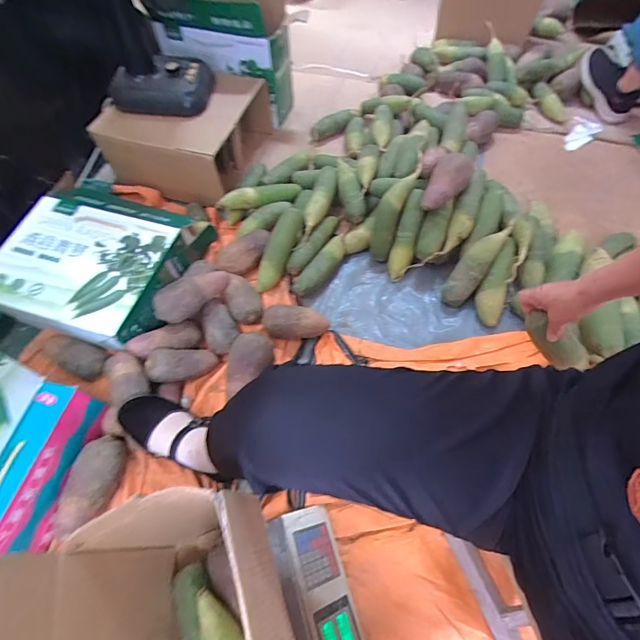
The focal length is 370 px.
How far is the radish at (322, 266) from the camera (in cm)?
88.4
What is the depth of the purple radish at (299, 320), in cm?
79.2
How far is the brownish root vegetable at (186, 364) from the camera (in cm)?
73.0
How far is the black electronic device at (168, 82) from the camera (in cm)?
95.4
